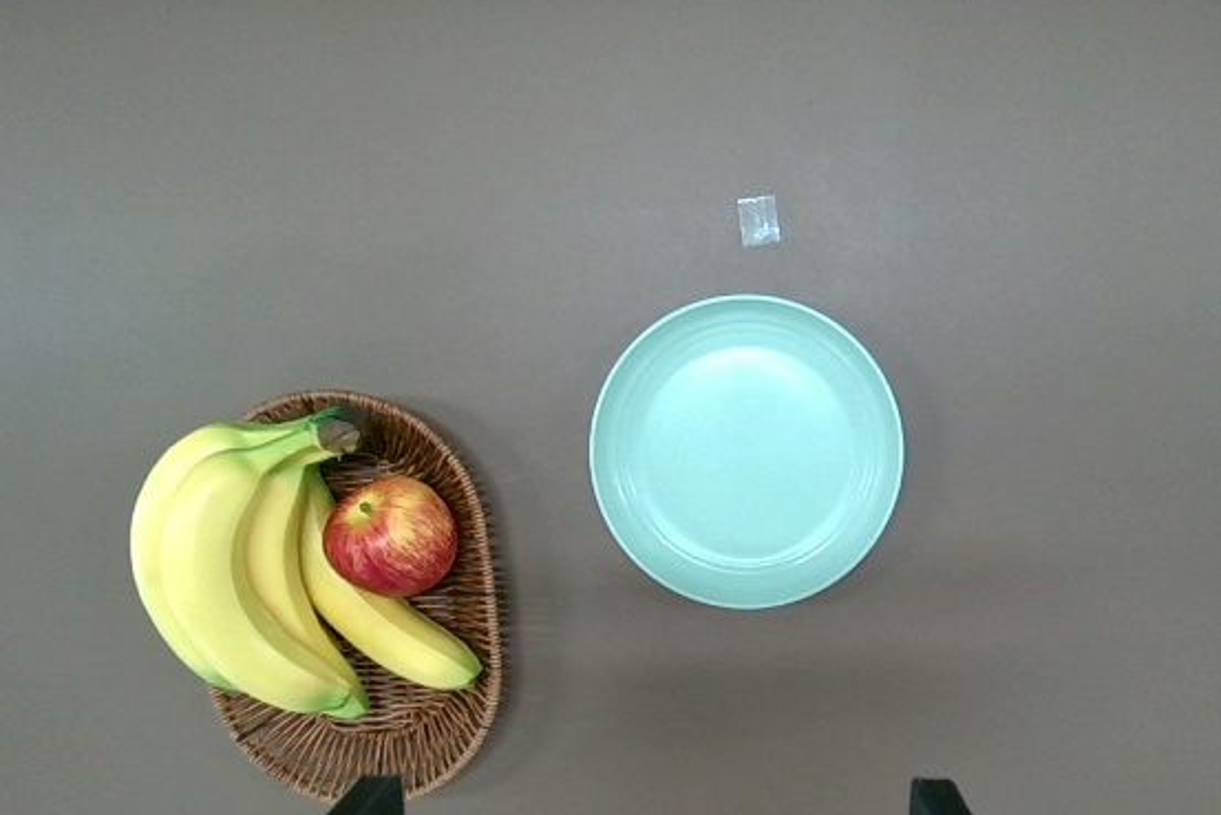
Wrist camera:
### Work out which of the red-yellow apple at (x=389, y=535) and the brown wicker basket at (x=420, y=734) is closer to the camera.
[A] the brown wicker basket
[B] the red-yellow apple
B

### Jaw opening for the red-yellow apple at (x=389, y=535)?
[A] 1.4 inches
[B] 3.0 inches
B

### How much is the width of the plate at (x=747, y=429)?
[A] 74.7 inches
[B] 7.7 inches
[C] 35.1 inches
[D] 16.5 inches
B

